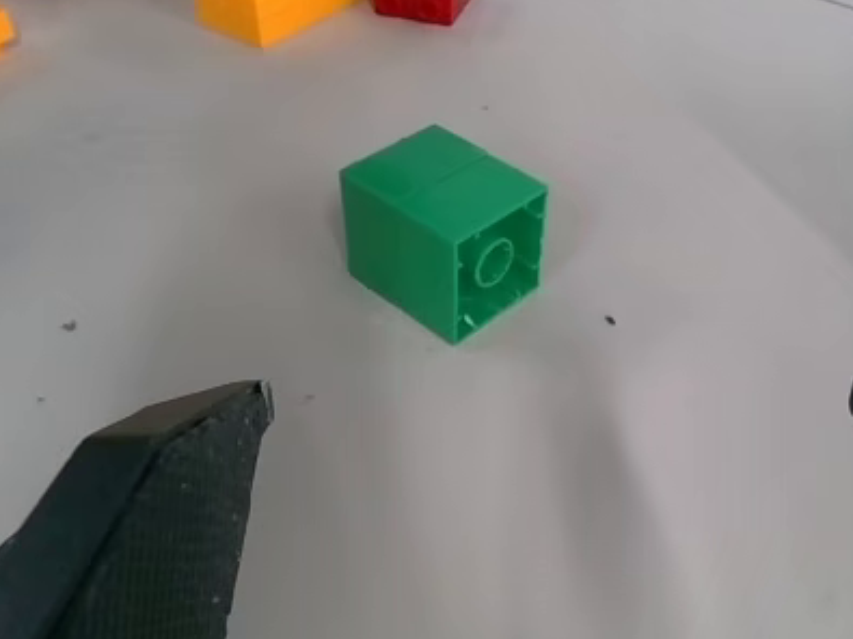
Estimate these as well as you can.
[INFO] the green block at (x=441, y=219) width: 5.3cm
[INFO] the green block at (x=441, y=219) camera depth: 18.5cm
